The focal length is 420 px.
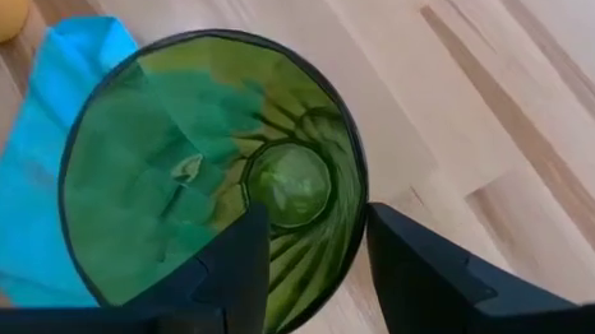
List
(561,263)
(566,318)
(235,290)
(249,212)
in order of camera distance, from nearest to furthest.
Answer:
(566,318) < (235,290) < (249,212) < (561,263)

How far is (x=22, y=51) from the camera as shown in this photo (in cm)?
30.3

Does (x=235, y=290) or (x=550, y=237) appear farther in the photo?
(x=550, y=237)

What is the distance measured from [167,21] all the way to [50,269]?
19.0cm

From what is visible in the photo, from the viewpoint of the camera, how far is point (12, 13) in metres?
0.288

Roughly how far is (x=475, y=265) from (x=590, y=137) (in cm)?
23.4

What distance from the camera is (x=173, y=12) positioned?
0.949 feet

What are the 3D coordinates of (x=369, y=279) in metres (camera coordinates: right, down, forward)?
(0.045, 0.071, 0.266)

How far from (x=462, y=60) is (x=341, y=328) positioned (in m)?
0.186

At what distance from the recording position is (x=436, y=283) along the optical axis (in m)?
0.070

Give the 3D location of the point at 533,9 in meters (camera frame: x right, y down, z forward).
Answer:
(0.147, -0.098, 0.259)

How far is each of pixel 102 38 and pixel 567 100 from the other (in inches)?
11.65

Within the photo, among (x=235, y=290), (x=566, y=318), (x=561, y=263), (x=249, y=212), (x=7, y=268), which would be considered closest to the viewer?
(x=566, y=318)

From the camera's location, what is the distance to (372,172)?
0.268m

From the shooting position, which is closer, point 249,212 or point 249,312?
point 249,312

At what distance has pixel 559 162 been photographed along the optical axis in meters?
0.254

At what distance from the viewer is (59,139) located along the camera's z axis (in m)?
0.277

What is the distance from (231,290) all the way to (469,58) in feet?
0.812

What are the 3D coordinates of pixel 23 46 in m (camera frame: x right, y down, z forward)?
(-0.208, -0.091, 0.303)

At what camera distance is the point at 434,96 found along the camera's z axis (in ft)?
0.869

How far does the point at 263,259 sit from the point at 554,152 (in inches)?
9.19

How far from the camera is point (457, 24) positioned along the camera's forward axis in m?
0.265

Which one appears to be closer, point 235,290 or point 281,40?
point 235,290
